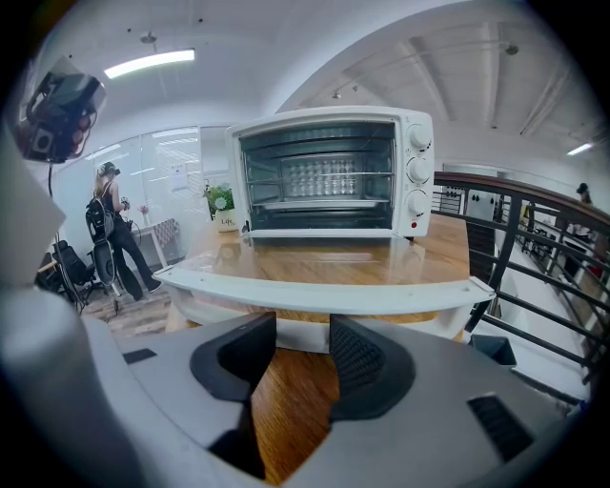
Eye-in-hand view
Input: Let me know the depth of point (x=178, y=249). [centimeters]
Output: ~230.7 centimeters
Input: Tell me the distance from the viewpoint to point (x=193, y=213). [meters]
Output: ~2.383 meters
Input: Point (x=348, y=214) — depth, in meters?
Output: ~0.305 meters
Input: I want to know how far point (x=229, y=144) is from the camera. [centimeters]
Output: ~25.2 centimeters
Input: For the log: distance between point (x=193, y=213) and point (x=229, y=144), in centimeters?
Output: ~295.8 centimeters
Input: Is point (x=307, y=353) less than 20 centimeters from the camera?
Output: Yes
